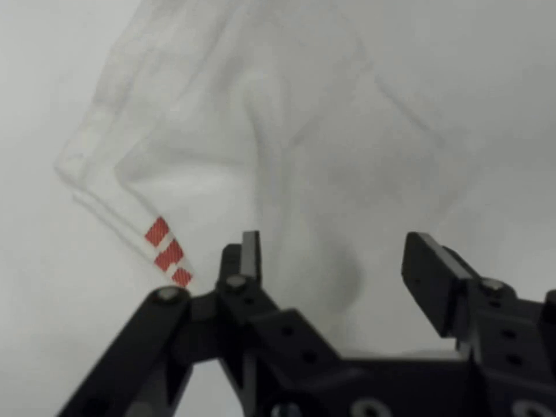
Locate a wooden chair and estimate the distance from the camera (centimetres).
This photo doesn't show any wooden chair.
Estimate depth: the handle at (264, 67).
I can't tell, because I don't see any handle.
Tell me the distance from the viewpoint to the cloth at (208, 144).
23.7 cm
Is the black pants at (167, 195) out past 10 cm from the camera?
I can't tell, because I don't see any black pants.
